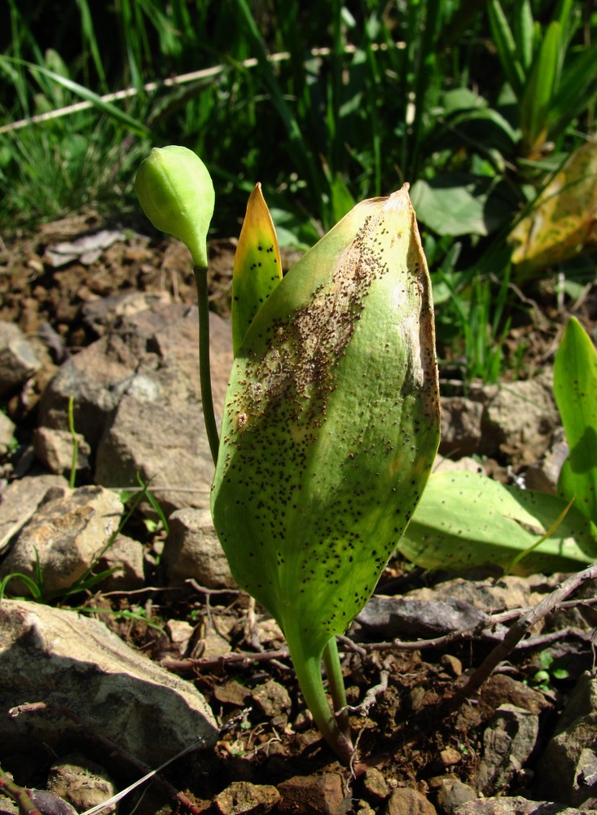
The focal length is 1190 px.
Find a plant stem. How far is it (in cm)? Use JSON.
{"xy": [206, 362], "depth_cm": 25.9}
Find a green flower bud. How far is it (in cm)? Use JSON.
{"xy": [178, 196], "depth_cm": 25.6}
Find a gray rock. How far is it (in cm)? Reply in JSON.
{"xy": [146, 401], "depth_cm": 39.2}
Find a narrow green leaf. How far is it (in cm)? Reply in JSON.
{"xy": [253, 266], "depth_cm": 26.4}
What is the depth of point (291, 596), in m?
0.258
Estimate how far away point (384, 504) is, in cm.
24.8
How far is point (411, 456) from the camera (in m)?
0.244
